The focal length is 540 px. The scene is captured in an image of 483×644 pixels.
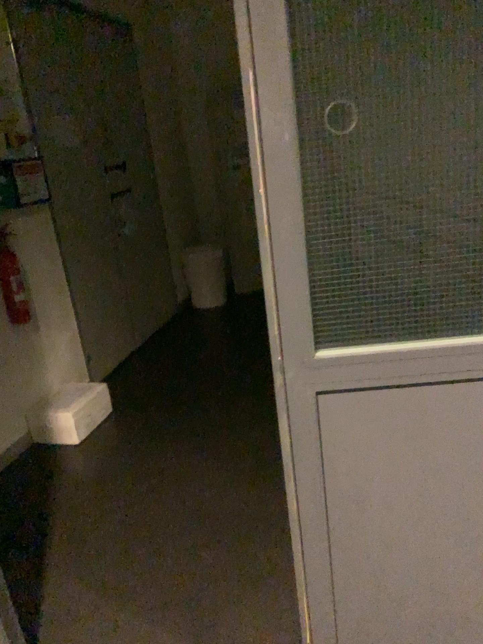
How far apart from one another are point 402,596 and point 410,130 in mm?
1111

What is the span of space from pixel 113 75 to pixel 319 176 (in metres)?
3.61

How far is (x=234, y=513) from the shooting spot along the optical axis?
2.29m

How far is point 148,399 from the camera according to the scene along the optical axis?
134 inches

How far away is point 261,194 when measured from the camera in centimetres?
105

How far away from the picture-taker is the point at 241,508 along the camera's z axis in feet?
7.59

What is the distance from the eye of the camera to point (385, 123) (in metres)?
1.02

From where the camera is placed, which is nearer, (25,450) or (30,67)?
(25,450)

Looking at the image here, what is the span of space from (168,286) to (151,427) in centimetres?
208

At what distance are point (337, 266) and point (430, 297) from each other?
0.21 meters

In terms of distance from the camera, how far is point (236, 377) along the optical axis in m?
3.57

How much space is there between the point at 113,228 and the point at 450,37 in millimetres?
3327

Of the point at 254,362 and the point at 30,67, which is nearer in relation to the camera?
the point at 30,67

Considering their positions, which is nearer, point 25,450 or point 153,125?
point 25,450

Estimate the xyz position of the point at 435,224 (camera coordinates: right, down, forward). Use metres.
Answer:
(0.39, -0.18, 1.09)

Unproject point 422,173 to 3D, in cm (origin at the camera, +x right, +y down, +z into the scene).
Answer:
(36, -28, 105)

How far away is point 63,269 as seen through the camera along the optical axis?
336 cm

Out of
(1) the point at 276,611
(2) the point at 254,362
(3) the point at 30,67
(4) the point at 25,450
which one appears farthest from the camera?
(2) the point at 254,362

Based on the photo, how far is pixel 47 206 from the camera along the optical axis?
3227 mm

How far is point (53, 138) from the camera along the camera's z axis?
333 centimetres

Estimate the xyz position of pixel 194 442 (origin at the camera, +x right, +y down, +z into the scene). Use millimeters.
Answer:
(-247, 676, 2857)

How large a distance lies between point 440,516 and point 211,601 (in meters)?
0.96

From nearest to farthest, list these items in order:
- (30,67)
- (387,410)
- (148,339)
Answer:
(387,410) < (30,67) < (148,339)
